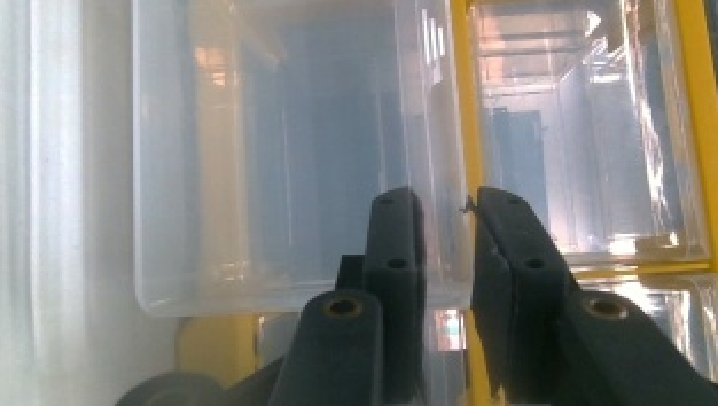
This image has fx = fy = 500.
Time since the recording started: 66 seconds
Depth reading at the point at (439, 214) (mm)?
around 91 millimeters
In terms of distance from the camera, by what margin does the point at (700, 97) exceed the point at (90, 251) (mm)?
around 43 millimeters
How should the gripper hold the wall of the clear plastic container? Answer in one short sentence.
Grip the wall gently but firmly so the thin plastic doesn't bend or crack.
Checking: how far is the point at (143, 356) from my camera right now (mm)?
around 159 millimeters
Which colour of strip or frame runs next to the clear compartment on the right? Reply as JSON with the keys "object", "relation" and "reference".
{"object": "yellow frame", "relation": "next to", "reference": "clear compartment on the right"}
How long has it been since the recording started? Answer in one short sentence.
It has been 66 seconds since the recording started.
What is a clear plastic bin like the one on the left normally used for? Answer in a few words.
Storing and sorting small items
